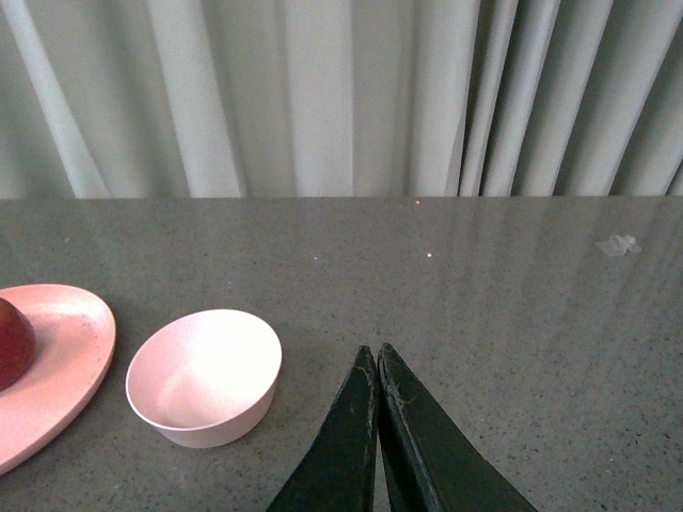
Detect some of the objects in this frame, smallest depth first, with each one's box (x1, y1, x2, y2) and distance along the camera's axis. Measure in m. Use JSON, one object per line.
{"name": "red apple", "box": [0, 298, 36, 391], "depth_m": 0.370}
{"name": "pink cup", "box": [126, 309, 282, 448], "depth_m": 0.374}
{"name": "pink plate", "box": [0, 284, 115, 475], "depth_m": 0.428}
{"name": "white curtain", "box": [0, 0, 683, 198], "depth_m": 0.604}

